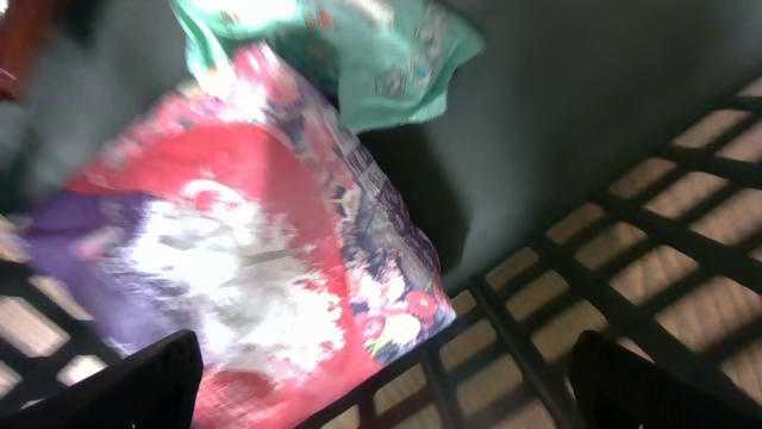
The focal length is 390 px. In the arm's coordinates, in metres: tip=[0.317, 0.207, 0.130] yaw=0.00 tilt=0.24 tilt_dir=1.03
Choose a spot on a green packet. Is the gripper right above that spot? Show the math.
Green packet: pixel (381, 60)
Where the gripper would land: (365, 272)
Error right in the picture ≈ 0.008 m
Error up in the picture ≈ 0.077 m
Picture right, in the arm's axes = (cos(yaw), sin(yaw)) = (cos(0.00), sin(0.00)) = (1.000, 0.000)
Picture up, in the arm's axes = (-sin(yaw), cos(yaw)) = (0.000, 1.000)
Move = error right × picture right + error up × picture up = 0.008 × (1.000, 0.000) + 0.077 × (0.000, 1.000) = (0.008, 0.077) m
New position = tip + move = (0.317, 0.207) + (0.008, 0.077) = (0.325, 0.284) m
Length of the move = √(0.008² + 0.077²) = 0.077 m
Lined up (within 0.02 m)? 0.077 ≥ 0.02, so no
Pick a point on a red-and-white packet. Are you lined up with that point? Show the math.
Red-and-white packet: pixel (238, 238)
Where the gripper would land: (365, 272)
Error right in the picture ≈ -0.044 m
Error up in the picture ≈ 0.015 m
Picture right, in the arm's axes = (cos(yaw), sin(yaw)) = (cos(0.00), sin(0.00)) = (1.000, 0.000)
Picture up, in the arm's axes = (-sin(yaw), cos(yaw)) = (0.000, 1.000)
Move = error right × picture right + error up × picture up = -0.044 × (1.000, 0.000) + 0.015 × (0.000, 1.000) = (-0.044, 0.015) m
New position = tip + move = (0.317, 0.207) + (-0.044, 0.015) = (0.273, 0.222) m
Length of the move = √((-0.044)² + 0.015²) = 0.046 m
Lined up (within 0.02 m)? 0.046 ≥ 0.02, so no
